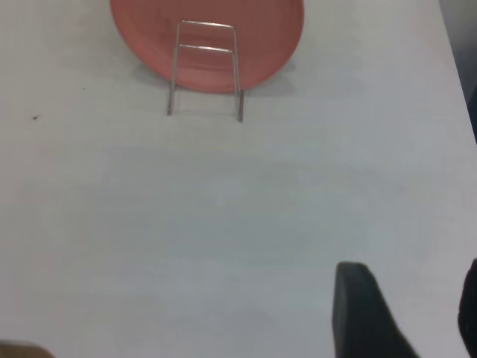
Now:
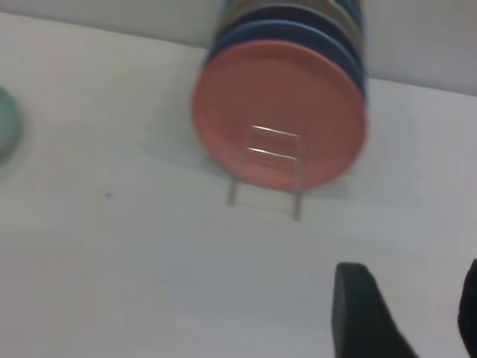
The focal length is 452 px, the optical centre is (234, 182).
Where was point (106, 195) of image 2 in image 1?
[31, 116]
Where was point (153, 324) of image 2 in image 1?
[100, 241]
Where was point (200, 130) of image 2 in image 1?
[123, 33]
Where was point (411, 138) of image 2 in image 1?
[351, 26]
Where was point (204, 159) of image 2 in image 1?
[135, 69]
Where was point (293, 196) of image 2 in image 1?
[234, 98]
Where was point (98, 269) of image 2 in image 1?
[32, 194]
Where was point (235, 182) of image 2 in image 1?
[171, 90]
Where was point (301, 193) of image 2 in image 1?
[242, 94]
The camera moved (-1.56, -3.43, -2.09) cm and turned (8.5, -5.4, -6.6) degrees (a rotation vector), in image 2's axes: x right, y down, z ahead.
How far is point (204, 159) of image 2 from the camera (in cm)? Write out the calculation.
In image 1: (135, 69)
Lens distortion: small
Without the rotation = (135, 69) rotated by (-8.5, 5.4, 6.6) degrees = (190, 132)
Shift in y = 132 − 159 = -27 px
Pixels from centre = 132 − 182 = -50 px
Depth = (focal length × move down − pixels from centre × move ahead) ÷ shift = (452 × (-3.43) − (-50) × (-2.09)) ÷ (-27) = (-1550.36 − 104.5) ÷ (-27) = -1654.86 ÷ (-27) = 61.3 cm
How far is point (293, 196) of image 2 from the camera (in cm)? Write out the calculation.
In image 1: (234, 98)
Lens distortion: small
Without the rotation = (234, 98) rotated by (-8.5, 5.4, 6.6) degrees = (282, 169)
Shift in y = 169 − 196 = -27 px
Pixels from centre = 169 − 182 = -13 px
Depth = (focal length × move down − pixels from centre × move ahead) ÷ shift = (452 × (-3.43) − (-13) × (-2.09)) ÷ (-27) = (-1550.36 − 27.17) ÷ (-27) = -1577.53 ÷ (-27) = 58.4 cm
